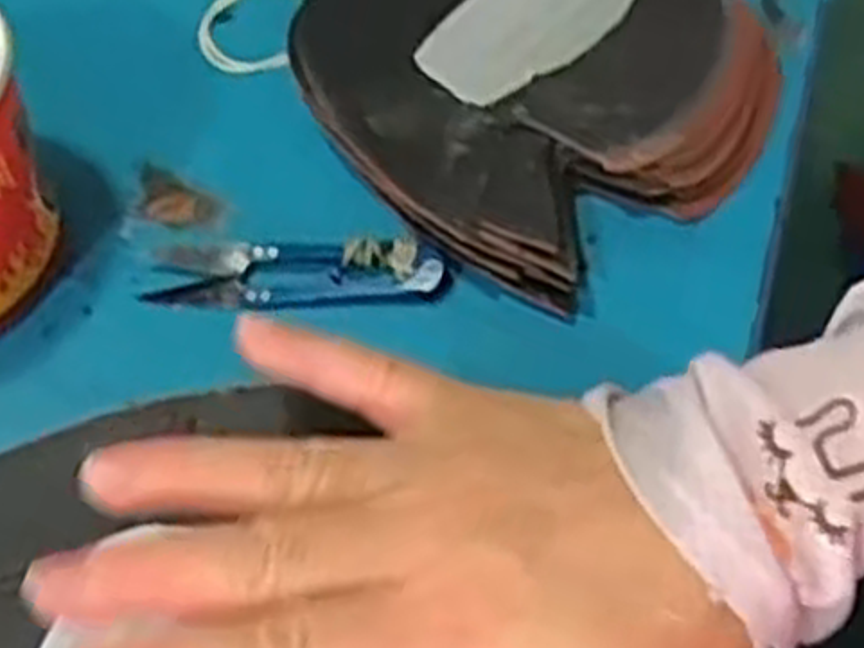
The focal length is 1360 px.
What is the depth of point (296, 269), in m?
0.468
